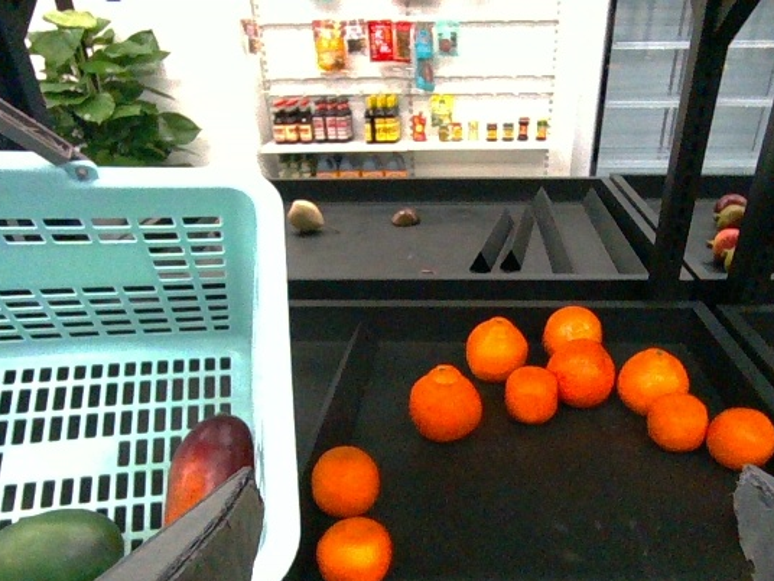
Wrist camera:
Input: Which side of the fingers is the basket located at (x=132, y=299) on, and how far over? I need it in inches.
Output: Left by 9.9 inches.
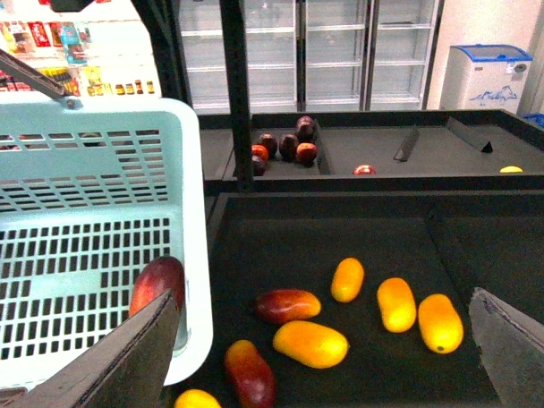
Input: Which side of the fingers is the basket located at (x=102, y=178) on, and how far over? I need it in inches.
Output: Left by 9.4 inches.
